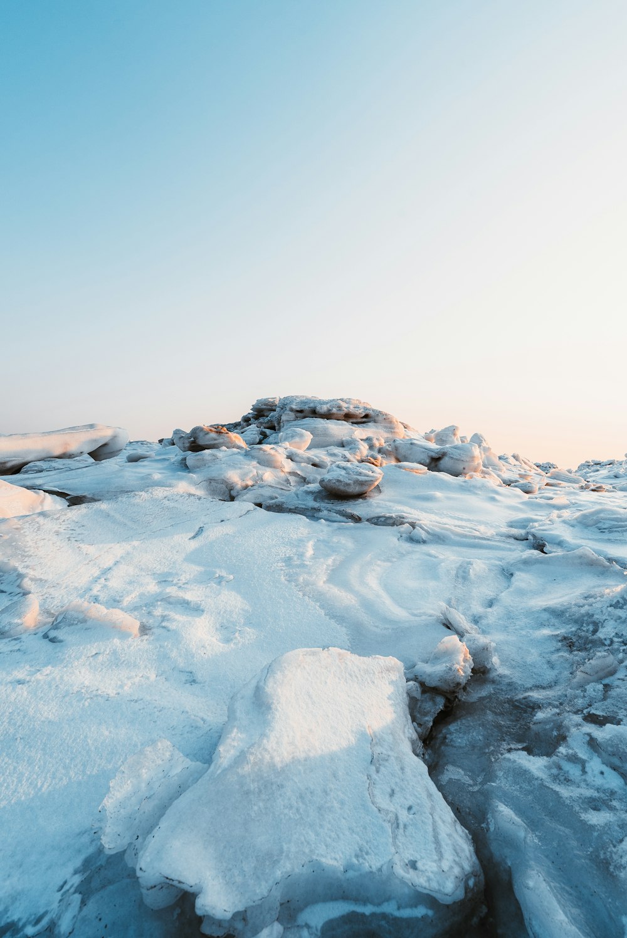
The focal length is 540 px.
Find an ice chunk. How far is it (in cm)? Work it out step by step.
Location: (145, 796)
Endpoints: (106, 852), (177, 749)
Size in pixels = √((177 - 106)² + (852 - 749)²) = 125 px
Physical size ≈ 36.1 cm
Depth = focal length × physical size / size in pixels = 540 × 36.1 / 125 = 156.0 cm
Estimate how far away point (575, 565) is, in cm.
309.4
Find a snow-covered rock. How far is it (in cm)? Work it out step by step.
Location: (92, 622)
Endpoints: (51, 623), (138, 622)
Size in pixels = √((138 - 51)² + (623 - 622)²) = 87 px
Physical size ≈ 39.5 cm
Depth = focal length × physical size / size in pixels = 540 × 39.5 / 87 = 245.2 cm
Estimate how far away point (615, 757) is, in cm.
168.8
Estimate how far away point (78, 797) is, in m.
1.644
